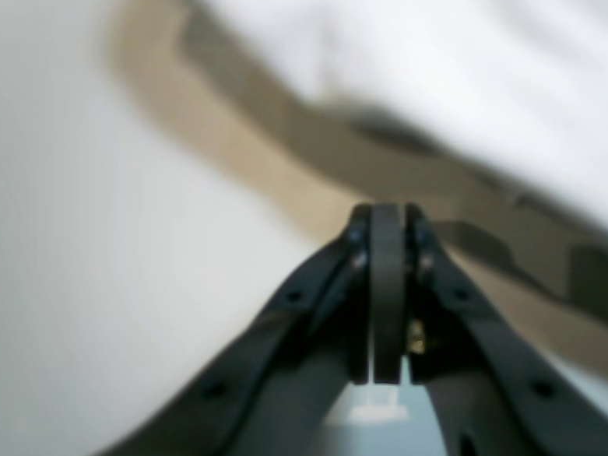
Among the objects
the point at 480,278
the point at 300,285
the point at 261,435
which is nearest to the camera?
the point at 261,435

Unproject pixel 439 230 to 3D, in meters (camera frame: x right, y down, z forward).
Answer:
(0.043, 0.001, 0.130)

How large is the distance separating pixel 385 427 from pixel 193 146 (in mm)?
113

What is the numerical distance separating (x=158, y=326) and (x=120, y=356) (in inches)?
0.66

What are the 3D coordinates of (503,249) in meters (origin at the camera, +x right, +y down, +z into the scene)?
(0.063, 0.007, 0.125)

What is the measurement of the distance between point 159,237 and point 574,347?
0.140 meters

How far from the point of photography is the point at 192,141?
0.155 metres

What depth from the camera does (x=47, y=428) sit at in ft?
0.518

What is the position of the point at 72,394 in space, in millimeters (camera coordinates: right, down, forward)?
(-77, 57, 157)

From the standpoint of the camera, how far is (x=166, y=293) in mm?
152

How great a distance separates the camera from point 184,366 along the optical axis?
14.8cm

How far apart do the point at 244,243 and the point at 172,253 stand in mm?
25

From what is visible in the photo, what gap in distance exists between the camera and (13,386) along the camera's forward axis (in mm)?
162

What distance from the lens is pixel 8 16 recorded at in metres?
0.179

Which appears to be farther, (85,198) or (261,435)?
(85,198)

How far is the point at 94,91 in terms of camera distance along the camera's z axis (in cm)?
16.7

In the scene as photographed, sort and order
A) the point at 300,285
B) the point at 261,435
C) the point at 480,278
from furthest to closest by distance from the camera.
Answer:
the point at 480,278 → the point at 300,285 → the point at 261,435

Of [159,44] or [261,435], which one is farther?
[159,44]

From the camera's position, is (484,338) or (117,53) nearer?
(484,338)

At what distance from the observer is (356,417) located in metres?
0.131

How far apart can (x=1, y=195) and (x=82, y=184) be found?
0.031 m

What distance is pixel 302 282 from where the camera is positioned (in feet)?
0.301

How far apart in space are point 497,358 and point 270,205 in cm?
9.7
